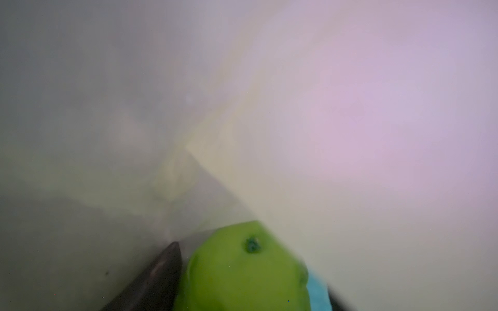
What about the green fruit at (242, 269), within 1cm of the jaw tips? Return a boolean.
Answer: False
